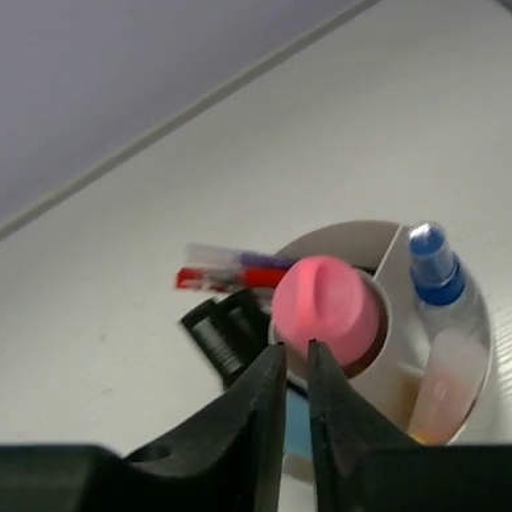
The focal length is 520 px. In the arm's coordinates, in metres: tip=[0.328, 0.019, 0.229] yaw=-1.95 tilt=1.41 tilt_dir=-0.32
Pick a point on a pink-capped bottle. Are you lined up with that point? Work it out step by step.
Pink-capped bottle: pixel (326, 308)
Going straight down, the gripper lands at: (435, 478)
Offset right in the image: about -0.011 m
Offset up in the image: about 0.045 m
Image right, in the arm's axes = (cos(yaw), sin(yaw)) = (cos(-1.95), sin(-1.95)) = (-0.370, -0.929)
Image up, in the arm's axes = (-sin(yaw), cos(yaw)) = (0.929, -0.370)
Move = offset right * image right + offset up * image up = -0.011 * (-0.370, -0.929) + 0.045 * (0.929, -0.370) = (0.046, -0.006) m
Target = tip + move = (0.328, 0.019) + (0.046, -0.006) = (0.374, 0.013) m
Distance to move = sqrt(0.046^2 + (-0.006)^2) = 0.046 m
Lined up (within 0.02 m)? 0.046 >= 0.02, so no
